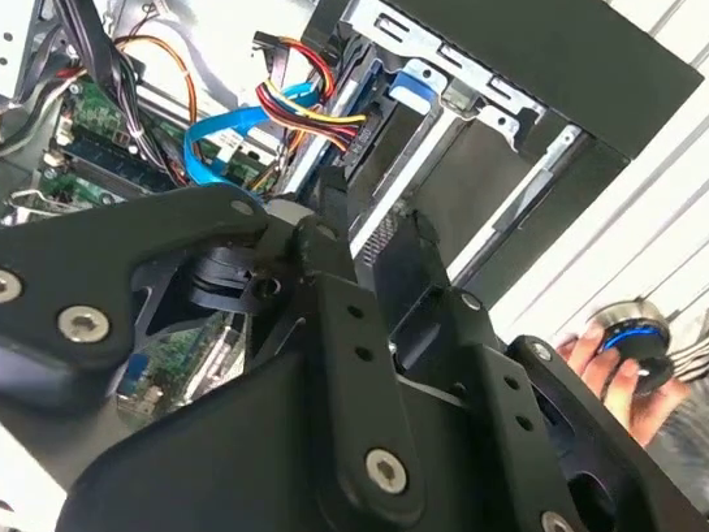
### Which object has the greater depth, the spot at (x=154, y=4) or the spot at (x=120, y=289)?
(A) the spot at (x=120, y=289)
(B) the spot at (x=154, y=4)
B

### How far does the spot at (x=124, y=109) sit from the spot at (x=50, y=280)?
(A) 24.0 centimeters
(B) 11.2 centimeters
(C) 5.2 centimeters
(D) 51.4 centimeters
A

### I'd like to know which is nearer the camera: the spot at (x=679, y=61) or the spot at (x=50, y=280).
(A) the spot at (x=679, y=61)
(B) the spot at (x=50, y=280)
B

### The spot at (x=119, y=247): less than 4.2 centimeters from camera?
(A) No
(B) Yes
A

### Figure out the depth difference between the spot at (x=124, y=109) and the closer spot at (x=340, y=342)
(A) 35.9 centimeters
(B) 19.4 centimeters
B

